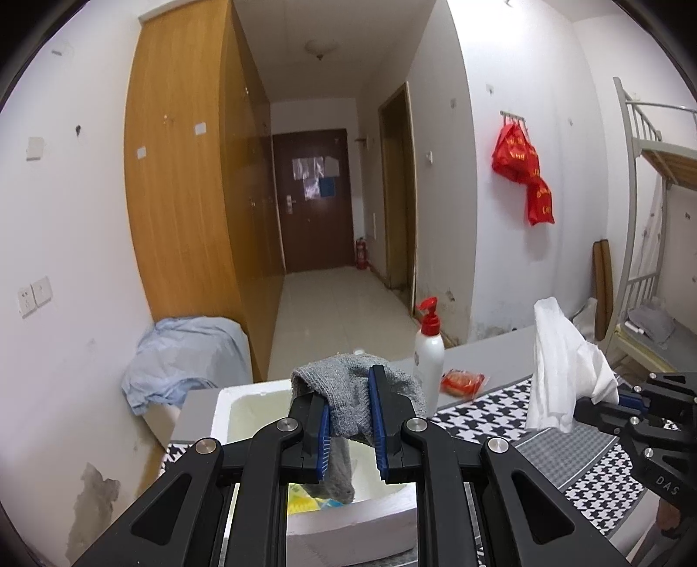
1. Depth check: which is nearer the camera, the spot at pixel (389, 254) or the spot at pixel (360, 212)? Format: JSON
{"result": "spot at pixel (389, 254)"}
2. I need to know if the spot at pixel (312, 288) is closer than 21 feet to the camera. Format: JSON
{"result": true}
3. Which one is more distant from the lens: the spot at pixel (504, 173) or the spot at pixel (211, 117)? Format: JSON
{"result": "spot at pixel (504, 173)"}
